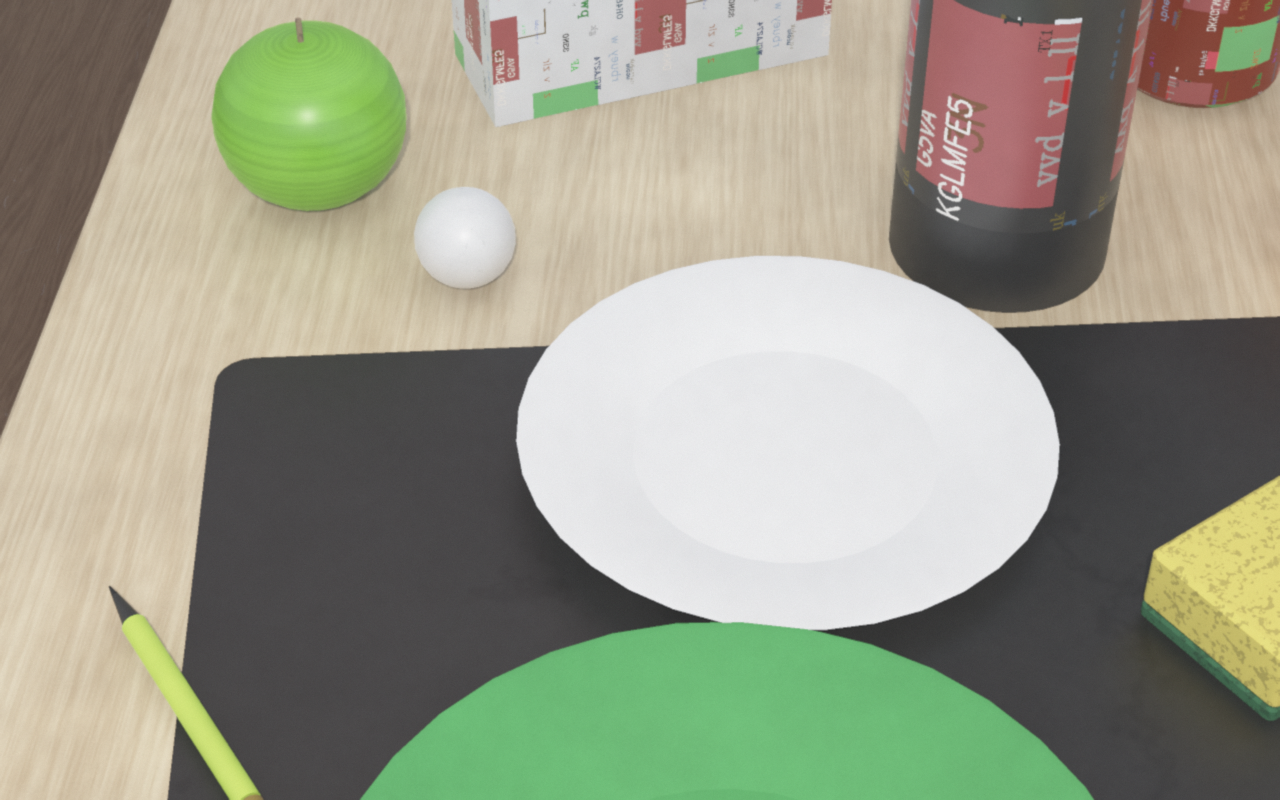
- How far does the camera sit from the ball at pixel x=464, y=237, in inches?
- 34.2 inches
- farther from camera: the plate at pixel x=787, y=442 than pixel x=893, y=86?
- no
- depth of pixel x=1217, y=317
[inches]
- 34.8 inches
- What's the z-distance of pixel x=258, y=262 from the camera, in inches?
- 35.8 inches
